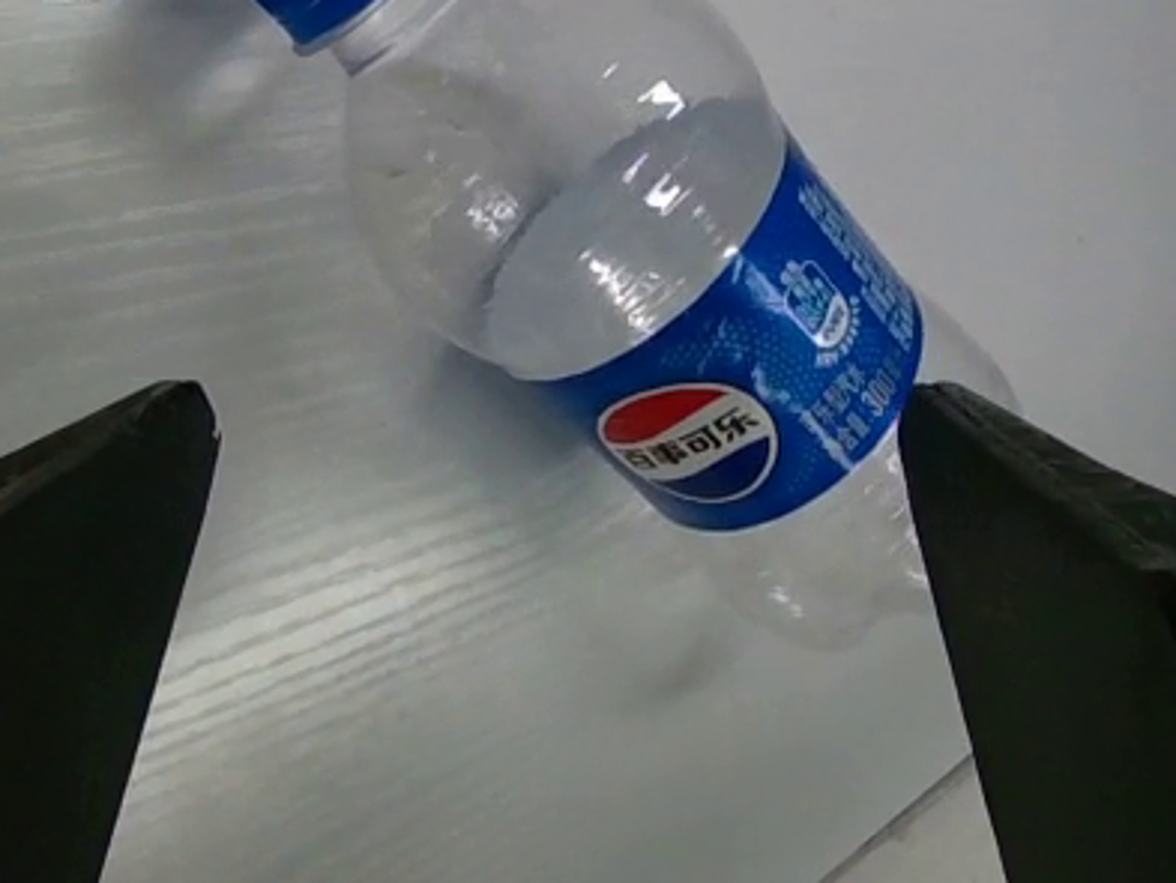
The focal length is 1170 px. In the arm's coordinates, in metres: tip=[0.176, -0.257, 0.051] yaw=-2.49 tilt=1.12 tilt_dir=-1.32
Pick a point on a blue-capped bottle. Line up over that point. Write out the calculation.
Blue-capped bottle: at (585, 193)
Spot straight below the gripper: (373, 401)
Gap right in the image: about 0.004 m
Gap up in the image: about 0.027 m
Image right, in the arm's axes = (cos(yaw), sin(yaw)) = (cos(-2.49), sin(-2.49)) = (-0.795, -0.606)
Image up, in the arm's axes = (-sin(yaw), cos(yaw)) = (0.606, -0.795)
Move = gap right * image right + gap up * image up = 0.004 * (-0.795, -0.606) + 0.027 * (0.606, -0.795) = (0.013, -0.024) m
New position = tip + move = (0.176, -0.257) + (0.013, -0.024) = (0.189, -0.281) m
Length of the move = sqrt(0.013^2 + (-0.024)^2) = 0.027 m
Lined up to begin with (within 0.02 m)? 0.027 >= 0.02, so no
